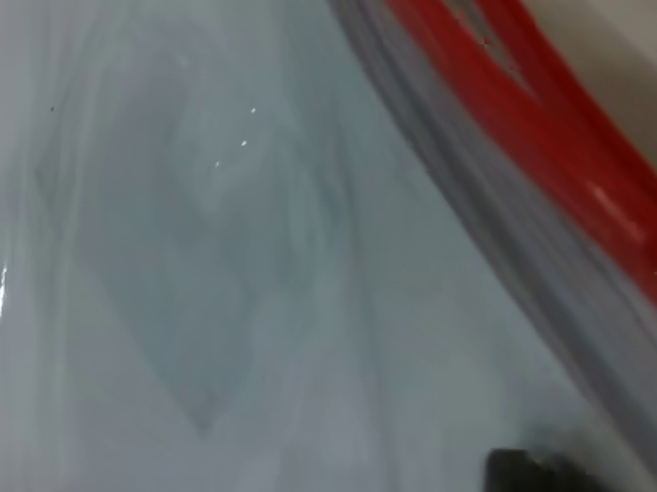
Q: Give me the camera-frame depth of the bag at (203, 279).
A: It's 21.4 centimetres away.
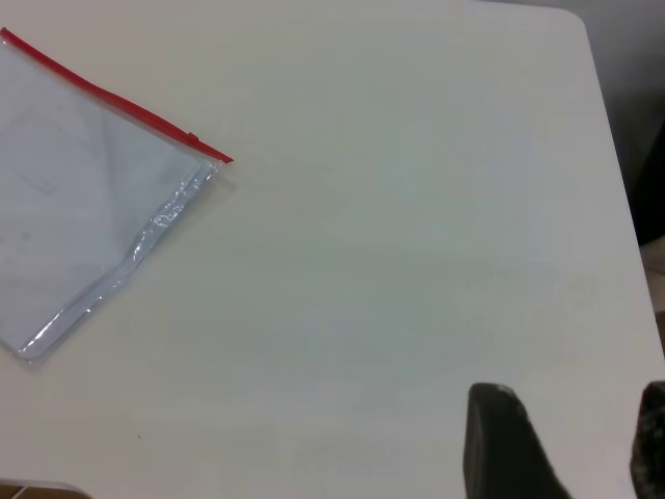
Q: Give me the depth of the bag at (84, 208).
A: It's 55.7 centimetres away.
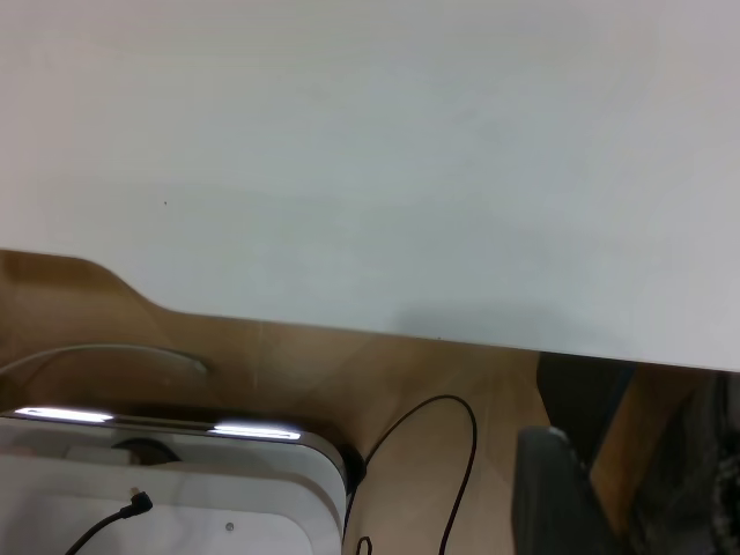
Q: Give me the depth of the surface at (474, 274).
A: It's 41.0 centimetres away.
